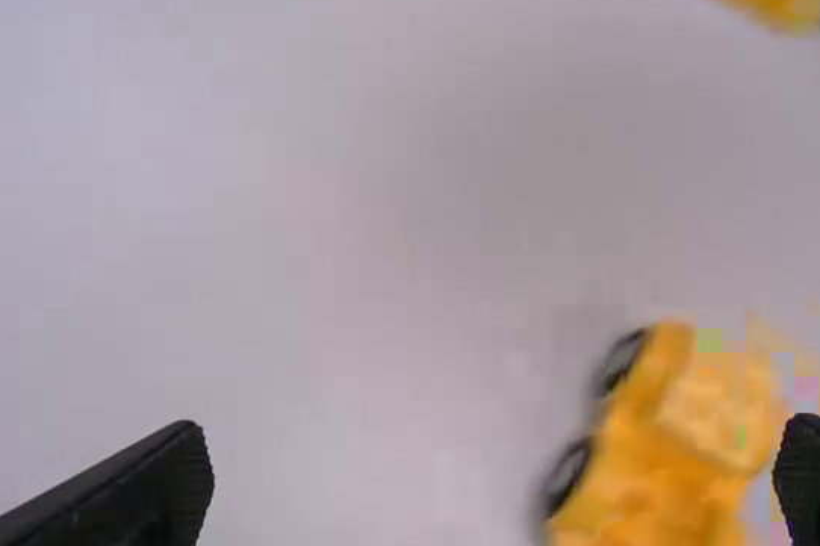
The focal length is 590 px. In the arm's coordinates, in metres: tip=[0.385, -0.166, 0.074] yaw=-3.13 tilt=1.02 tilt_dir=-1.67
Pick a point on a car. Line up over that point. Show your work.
Car: pixel (642, 496)
Where the gripper would land: (433, 526)
Gap right in the picture ≈ 0.064 m
Gap up in the picture ≈ 0.007 m
Picture right, in the arm's axes = (cos(yaw), sin(yaw)) = (cos(-3.13), sin(-3.13)) = (-1.000, -0.012)
Picture up, in the arm's axes = (-sin(yaw), cos(yaw)) = (0.012, -1.000)
Move = gap right * picture right + gap up * picture up = 0.064 * (-1.000, -0.012) + 0.007 * (0.012, -1.000) = (-0.064, -0.008) m
Goal = tip + move = (0.385, -0.166) + (-0.064, -0.008) = (0.321, -0.174) m
Distance to move = sqrt((-0.064)^2 + (-0.008)^2) = 0.064 m
Lined up before the move (within 0.02 m)? 0.064 >= 0.02, so no
